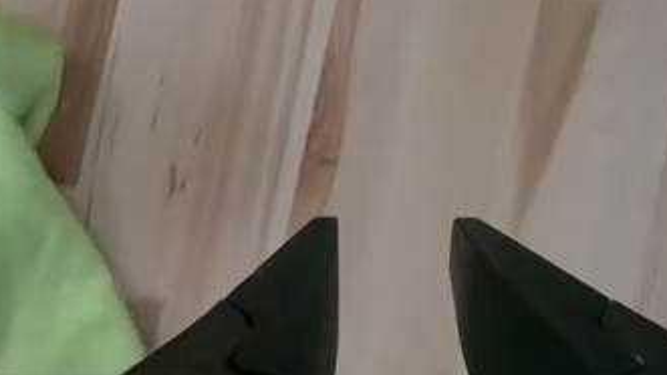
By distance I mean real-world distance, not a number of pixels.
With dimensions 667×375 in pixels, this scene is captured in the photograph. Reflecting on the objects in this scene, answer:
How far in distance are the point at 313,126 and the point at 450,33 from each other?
2.95 inches

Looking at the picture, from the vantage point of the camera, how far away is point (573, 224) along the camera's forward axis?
0.31m

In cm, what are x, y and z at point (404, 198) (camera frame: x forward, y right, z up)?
(29.4, 3.2, -0.5)

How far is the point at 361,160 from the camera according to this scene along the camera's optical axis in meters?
0.29

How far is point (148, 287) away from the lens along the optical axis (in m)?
0.28

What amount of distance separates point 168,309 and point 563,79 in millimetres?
205

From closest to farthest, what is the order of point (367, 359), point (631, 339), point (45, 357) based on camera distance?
point (631, 339) → point (45, 357) → point (367, 359)

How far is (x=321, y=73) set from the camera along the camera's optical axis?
0.920 ft

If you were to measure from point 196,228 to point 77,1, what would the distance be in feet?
0.34

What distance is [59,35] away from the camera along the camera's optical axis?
0.850 ft

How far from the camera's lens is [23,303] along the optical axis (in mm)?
259

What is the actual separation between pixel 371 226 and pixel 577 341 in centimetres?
22.7

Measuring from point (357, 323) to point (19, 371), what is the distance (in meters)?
0.14

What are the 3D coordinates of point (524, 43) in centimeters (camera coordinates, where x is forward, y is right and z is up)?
(29.6, 8.9, 6.7)

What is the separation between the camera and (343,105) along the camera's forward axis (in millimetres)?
284

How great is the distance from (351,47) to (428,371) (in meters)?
0.15

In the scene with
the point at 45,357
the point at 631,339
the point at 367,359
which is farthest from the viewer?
the point at 367,359

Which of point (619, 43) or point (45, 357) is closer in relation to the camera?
point (45, 357)

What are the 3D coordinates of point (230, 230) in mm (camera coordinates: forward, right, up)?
(281, -44, -18)

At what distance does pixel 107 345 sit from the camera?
0.27m

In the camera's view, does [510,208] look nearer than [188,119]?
No

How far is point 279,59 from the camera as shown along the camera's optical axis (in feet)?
0.91
